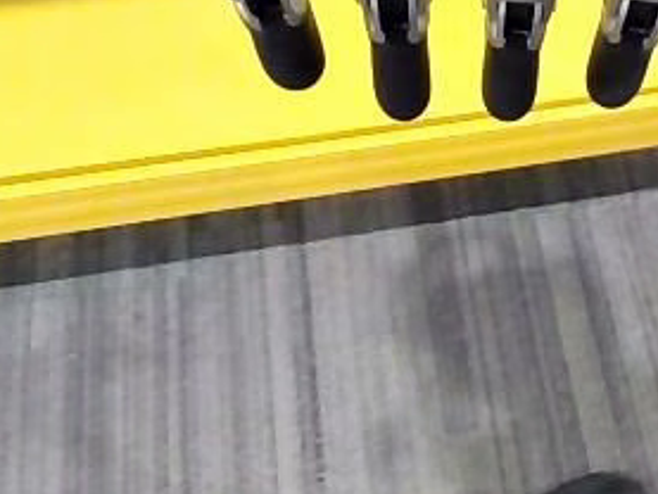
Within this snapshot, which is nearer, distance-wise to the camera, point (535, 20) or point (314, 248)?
point (535, 20)

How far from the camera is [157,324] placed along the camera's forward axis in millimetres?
692

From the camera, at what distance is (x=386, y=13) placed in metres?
0.162

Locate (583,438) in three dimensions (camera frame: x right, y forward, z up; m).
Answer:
(0.197, 0.554, -0.150)

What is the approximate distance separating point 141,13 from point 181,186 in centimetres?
13.1

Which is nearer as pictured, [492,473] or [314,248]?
[492,473]

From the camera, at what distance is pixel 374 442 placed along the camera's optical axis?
60.4 cm

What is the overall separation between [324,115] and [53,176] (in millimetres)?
172

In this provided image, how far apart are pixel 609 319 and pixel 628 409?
0.244ft

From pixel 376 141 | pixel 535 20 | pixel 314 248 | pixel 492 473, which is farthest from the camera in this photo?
pixel 314 248

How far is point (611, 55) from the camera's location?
0.158 m

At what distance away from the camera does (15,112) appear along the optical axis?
0.538 metres

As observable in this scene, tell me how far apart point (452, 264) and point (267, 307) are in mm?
165

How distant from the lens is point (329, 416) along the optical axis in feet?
2.040

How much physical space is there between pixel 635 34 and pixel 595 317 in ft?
1.559

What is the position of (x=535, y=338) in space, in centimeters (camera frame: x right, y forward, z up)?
(16.9, 59.2, -7.6)

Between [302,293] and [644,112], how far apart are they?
337 millimetres

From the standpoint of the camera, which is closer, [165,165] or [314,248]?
[165,165]

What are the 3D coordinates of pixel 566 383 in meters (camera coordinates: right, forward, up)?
(0.190, 0.573, -0.110)

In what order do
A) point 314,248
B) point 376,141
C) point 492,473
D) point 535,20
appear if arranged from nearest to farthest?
point 535,20 → point 376,141 → point 492,473 → point 314,248

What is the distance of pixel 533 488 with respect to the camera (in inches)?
21.86

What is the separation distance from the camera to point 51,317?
0.721 metres

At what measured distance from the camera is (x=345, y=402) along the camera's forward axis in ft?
2.040
